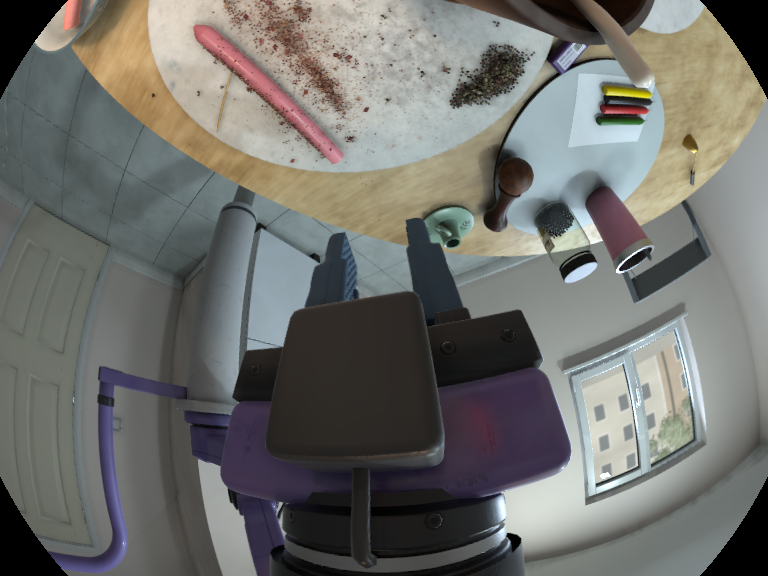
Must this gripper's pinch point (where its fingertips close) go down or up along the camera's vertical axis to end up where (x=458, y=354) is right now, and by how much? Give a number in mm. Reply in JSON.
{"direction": "down", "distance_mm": 45}

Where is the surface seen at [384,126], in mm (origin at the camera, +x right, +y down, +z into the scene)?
(0, -154, 213)

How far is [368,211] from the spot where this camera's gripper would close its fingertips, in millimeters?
183

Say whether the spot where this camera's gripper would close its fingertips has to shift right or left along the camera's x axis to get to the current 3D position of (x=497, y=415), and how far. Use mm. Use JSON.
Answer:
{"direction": "right", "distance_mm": 29}

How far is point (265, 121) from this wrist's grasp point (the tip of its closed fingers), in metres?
0.17

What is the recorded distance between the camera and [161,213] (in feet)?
3.32

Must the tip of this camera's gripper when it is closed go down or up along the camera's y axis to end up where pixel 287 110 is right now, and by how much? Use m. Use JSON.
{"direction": "up", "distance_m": 0.121}

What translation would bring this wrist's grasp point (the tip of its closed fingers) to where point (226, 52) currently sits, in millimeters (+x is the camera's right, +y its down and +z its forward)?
(-114, -148, -49)

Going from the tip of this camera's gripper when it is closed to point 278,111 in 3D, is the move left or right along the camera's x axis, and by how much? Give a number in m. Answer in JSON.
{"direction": "left", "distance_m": 0.086}

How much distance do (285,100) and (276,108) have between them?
0.01 meters

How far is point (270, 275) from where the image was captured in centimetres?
118.5

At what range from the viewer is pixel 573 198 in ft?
1.04

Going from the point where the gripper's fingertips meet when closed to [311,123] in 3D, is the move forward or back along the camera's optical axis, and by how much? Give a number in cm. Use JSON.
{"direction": "forward", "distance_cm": 3.2}

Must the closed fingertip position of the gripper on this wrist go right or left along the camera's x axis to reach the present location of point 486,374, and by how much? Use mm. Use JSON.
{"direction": "right", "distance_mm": 29}

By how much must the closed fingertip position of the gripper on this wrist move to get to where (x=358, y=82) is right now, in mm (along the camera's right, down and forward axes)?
(-19, -147, 13)

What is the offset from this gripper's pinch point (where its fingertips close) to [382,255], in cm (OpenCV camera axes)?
(-0.8, -19.3, 158.0)

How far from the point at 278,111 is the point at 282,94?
0.62 inches

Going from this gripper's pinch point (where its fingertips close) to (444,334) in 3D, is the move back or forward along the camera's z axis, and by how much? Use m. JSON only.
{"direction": "back", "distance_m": 0.084}

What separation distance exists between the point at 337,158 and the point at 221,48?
0.15m

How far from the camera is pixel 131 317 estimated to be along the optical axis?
3.675ft
